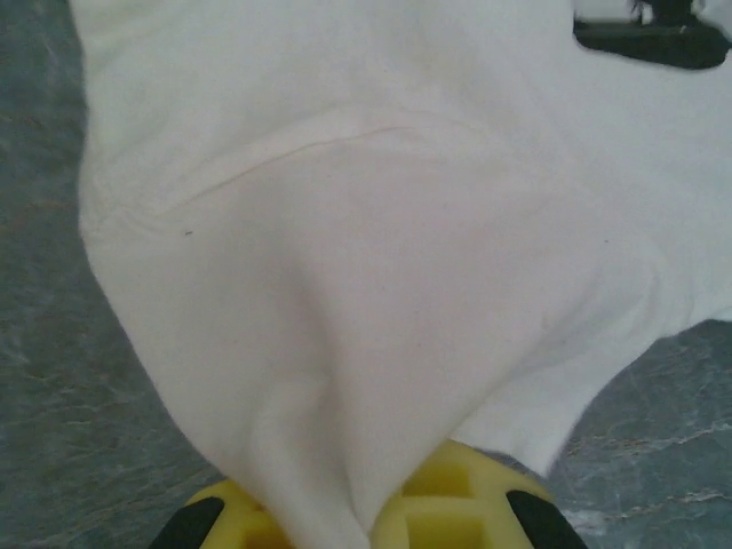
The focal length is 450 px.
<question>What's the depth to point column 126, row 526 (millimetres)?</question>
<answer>161</answer>
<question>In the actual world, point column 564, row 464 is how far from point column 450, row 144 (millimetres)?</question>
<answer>137</answer>
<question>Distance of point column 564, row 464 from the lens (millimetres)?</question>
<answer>177</answer>
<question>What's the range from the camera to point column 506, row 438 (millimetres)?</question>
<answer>174</answer>
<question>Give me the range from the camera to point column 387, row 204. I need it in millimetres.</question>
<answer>177</answer>
